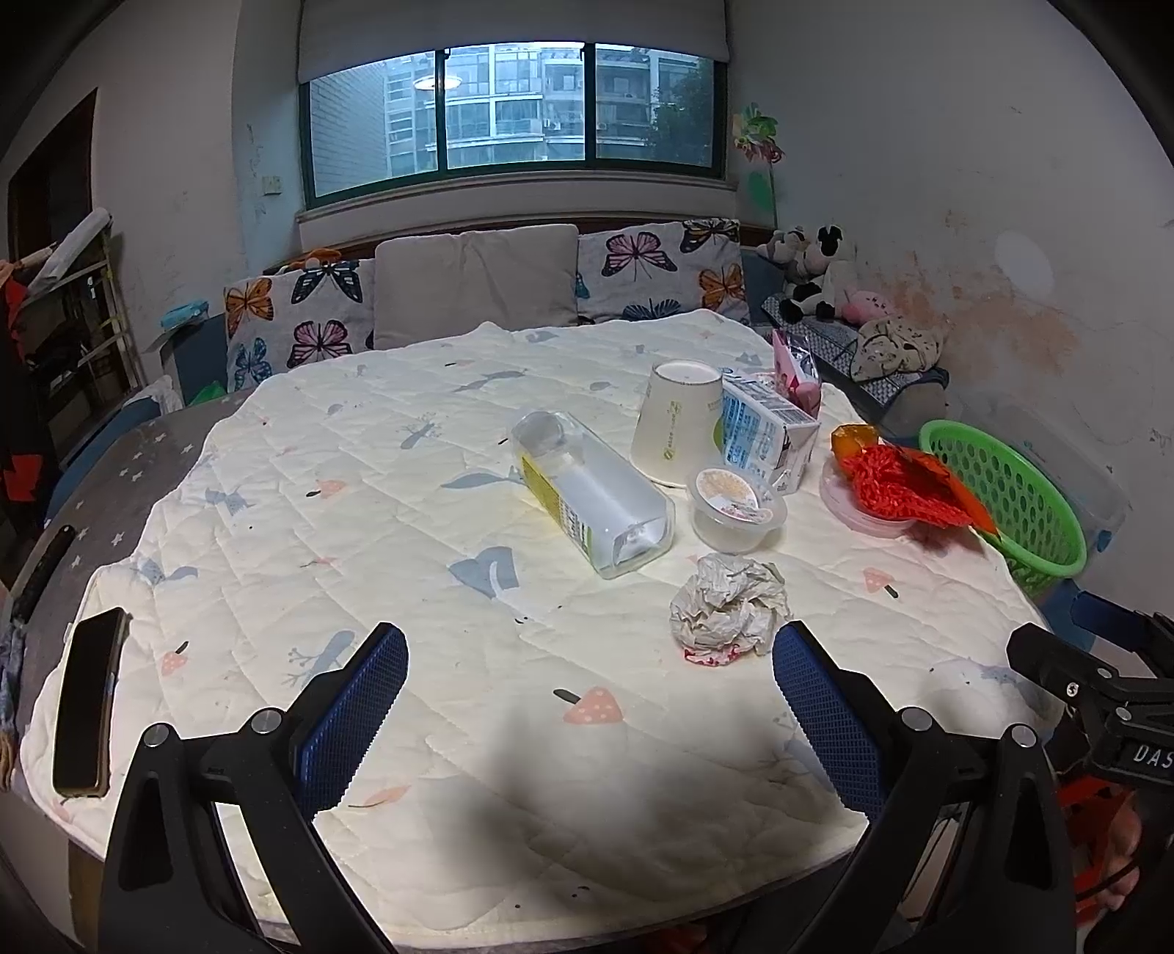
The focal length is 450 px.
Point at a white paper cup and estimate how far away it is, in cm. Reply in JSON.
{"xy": [679, 428], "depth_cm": 31.3}
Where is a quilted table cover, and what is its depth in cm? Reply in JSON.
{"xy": [360, 494], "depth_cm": 34.3}
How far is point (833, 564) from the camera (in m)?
0.27
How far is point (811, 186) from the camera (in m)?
1.22
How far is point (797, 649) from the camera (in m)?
0.09
